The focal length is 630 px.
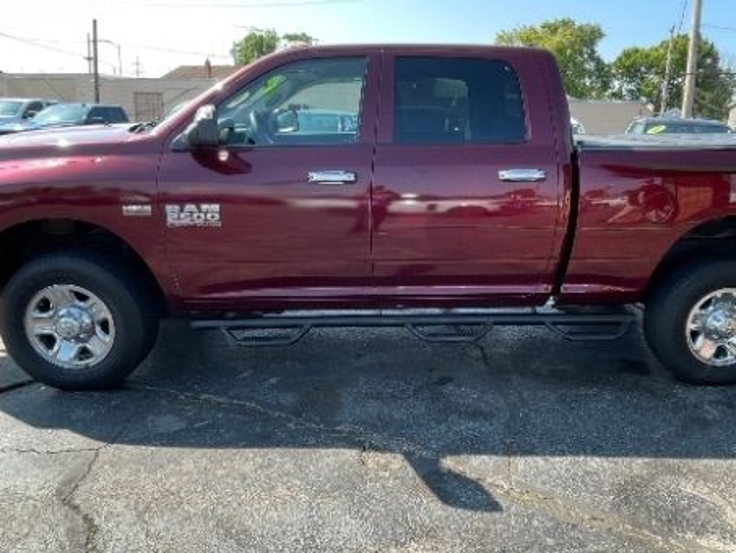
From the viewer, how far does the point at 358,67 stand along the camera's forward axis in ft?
11.8

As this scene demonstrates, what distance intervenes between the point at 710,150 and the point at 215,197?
9.24 feet

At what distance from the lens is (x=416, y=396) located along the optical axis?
3.76 m

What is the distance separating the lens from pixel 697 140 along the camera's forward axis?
12.6 feet

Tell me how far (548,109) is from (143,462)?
2.84 meters

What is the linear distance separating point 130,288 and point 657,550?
9.86 ft

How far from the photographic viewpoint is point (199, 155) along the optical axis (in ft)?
11.5

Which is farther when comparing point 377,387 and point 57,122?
point 57,122

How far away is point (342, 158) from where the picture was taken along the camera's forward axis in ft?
11.4

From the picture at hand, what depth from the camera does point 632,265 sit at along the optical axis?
3626mm

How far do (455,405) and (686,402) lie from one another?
1390 millimetres

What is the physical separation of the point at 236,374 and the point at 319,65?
2.01 meters

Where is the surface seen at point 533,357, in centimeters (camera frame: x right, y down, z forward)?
(117, 56, 433)

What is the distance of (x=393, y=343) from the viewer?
4.64 m

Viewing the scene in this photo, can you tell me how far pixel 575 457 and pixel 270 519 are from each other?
1501mm

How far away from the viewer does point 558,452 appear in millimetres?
3127

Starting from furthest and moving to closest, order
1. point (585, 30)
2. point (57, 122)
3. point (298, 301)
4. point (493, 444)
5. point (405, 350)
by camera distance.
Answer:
point (585, 30)
point (57, 122)
point (405, 350)
point (298, 301)
point (493, 444)

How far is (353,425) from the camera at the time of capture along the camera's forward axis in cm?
345

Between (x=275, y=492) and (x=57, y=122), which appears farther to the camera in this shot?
(x=57, y=122)

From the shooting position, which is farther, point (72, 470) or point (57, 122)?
point (57, 122)

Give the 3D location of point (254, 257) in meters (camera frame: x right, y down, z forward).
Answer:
(-0.64, -0.11, 3.64)

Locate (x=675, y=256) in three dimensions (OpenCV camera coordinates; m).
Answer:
(1.93, -0.13, 3.80)

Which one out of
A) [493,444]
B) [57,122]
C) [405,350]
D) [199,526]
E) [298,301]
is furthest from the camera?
[57,122]
